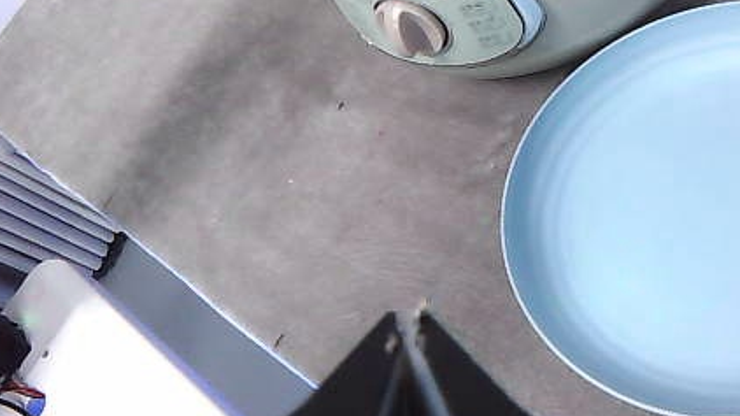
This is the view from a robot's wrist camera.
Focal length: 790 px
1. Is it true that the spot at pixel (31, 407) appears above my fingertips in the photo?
no
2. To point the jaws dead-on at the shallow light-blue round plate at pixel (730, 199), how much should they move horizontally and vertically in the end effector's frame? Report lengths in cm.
right by 15.0; down by 6.8
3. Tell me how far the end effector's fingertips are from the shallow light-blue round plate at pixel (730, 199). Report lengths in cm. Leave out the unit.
27.7
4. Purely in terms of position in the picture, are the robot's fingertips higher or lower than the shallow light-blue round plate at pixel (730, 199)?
lower
